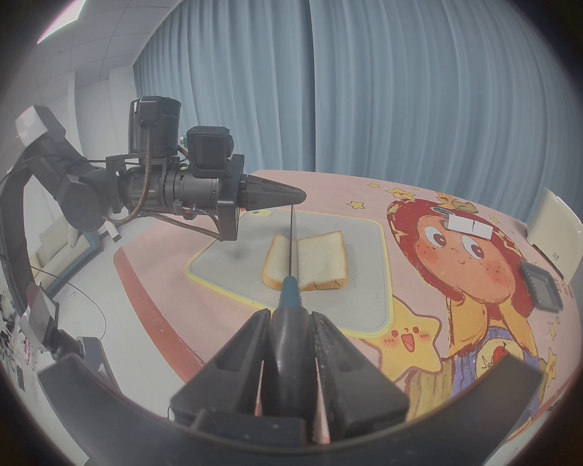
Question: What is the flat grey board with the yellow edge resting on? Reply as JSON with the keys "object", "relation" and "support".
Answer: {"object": "grey board with yellow edge", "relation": "on", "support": "table with a pink cartoon-print cover"}

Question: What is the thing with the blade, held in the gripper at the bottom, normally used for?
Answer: It is a knife, normally used for cutting or slicing food.

Question: I want to know how far the grey cutting mat near 365,291 is from pixel 395,242. Use a full sentence.
Answer: The distance separating the grey cutting mat near 365,291 and pixel 395,242 is roughly 11.0 cm.

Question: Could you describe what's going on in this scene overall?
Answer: Two robot grippers are working over a table with a pink, cartoon-printed cover. One holds a knife over bread on a grey board, while another dark arm reaches in from the left. Long blue-grey curtains hang behind the table.

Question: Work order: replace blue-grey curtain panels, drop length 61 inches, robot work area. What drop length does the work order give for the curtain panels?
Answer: 61 inches

